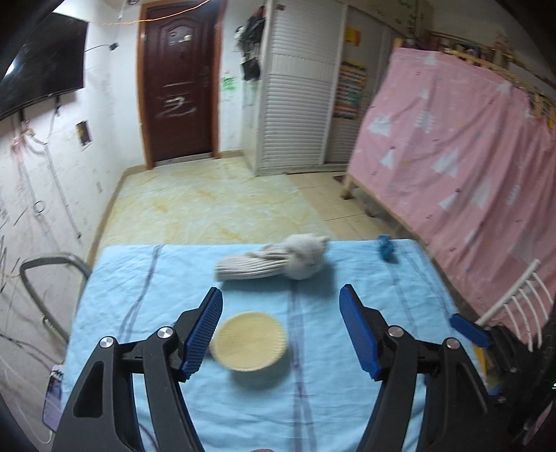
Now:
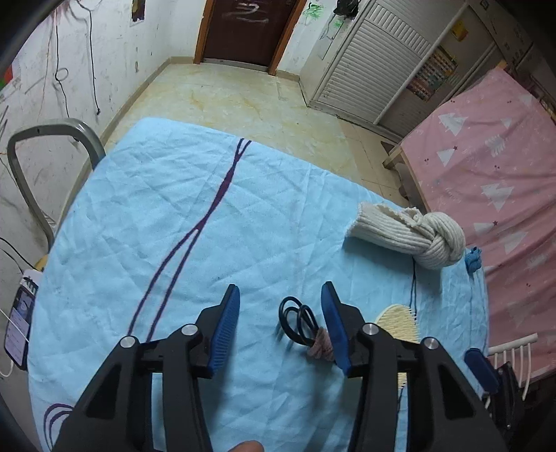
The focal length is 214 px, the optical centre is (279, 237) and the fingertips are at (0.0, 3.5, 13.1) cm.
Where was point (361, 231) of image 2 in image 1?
[225, 275]
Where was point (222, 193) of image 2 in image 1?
[149, 280]
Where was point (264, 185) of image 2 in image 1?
[169, 269]
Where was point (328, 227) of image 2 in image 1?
[207, 280]
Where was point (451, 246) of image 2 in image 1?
[302, 255]
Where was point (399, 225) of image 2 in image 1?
[254, 260]
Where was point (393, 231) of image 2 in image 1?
[248, 266]
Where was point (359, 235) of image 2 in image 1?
[227, 278]
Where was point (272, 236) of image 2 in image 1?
[175, 294]
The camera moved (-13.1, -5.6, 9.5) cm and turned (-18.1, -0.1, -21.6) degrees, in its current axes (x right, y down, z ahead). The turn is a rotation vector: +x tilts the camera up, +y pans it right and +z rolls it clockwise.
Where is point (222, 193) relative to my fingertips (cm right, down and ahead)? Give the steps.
Match in image 1: (149, 280)
Lens distortion: too large to triangulate
Depth ≈ 15.1 cm
Right of the camera ≈ -4.2 cm
Down from the camera ≈ -3.2 cm
Offset = (right, down, depth) - fingertips = (-4.2, -3.2, 15.1) - (0.0, 3.5, 13.1) = (-4.2, -6.7, 2.0) cm
Between the fingers? no
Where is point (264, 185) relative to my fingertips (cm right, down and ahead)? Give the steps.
Match in image 1: (169, 269)
Lens distortion: too large to triangulate
Depth ≈ 16.6 cm
Right of the camera = (x - centre x) * depth / focal length = (264 - 279) * 16.6 / 214 = -1.2 cm
Down from the camera = (y - centre y) * depth / focal length = (185 - 237) * 16.6 / 214 = -4.0 cm
Offset = (right, down, depth) - fingertips = (-1.2, -4.0, 16.6) - (0.0, 3.5, 13.1) = (-1.2, -7.5, 3.5) cm
Between the fingers? no
